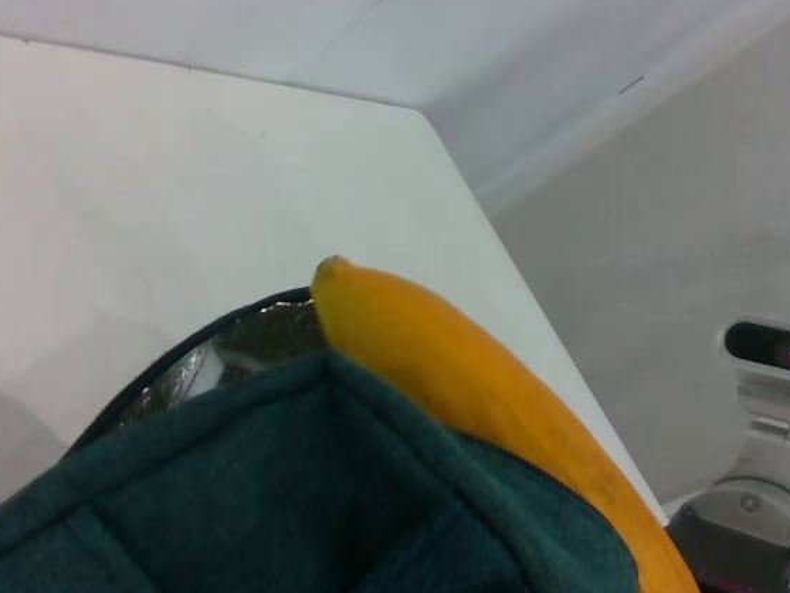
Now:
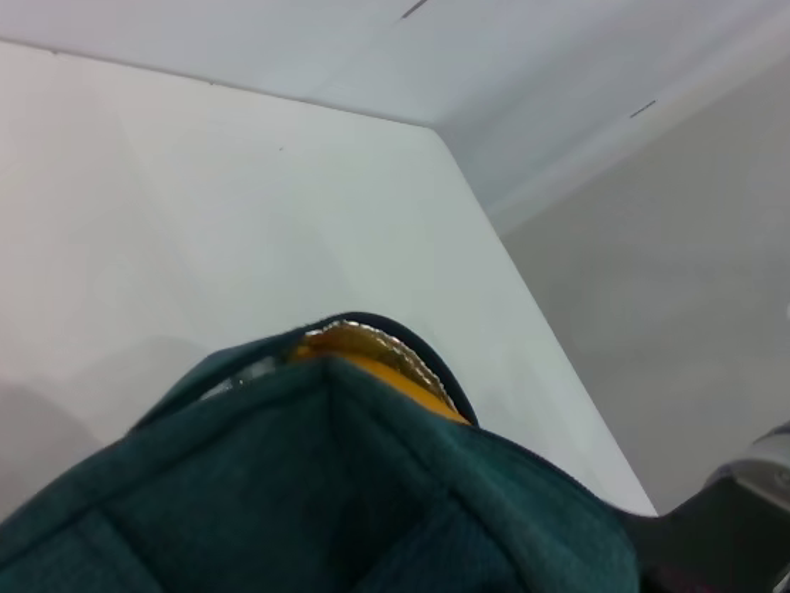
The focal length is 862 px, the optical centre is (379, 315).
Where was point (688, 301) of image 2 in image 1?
[678, 278]
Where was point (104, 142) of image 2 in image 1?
[79, 131]
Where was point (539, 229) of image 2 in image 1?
[528, 208]
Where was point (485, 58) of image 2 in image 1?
[469, 37]
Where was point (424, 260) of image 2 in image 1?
[411, 243]
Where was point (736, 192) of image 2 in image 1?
[725, 168]
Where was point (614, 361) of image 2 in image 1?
[605, 339]
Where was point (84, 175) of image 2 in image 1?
[59, 165]
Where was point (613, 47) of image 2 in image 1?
[599, 24]
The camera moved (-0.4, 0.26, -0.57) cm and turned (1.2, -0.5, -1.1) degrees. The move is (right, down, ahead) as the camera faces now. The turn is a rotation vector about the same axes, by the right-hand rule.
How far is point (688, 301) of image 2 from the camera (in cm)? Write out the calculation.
Match in image 1: (678, 278)
Lens distortion: small
Corrected for the turn = (678, 278) rotated by (-1.2, 0.5, 1.1) degrees = (687, 302)
Shift in x = 687 - 688 = -1 px, too small to triangulate
Depth ≈ 132.1 cm
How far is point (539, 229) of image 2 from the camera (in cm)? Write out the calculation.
Match in image 1: (528, 208)
Lens distortion: small
Corrected for the turn = (528, 208) rotated by (-1.2, 0.5, 1.1) degrees = (537, 229)
Shift in x = 537 - 539 = -2 px, too small to triangulate
Depth ≈ 139.9 cm
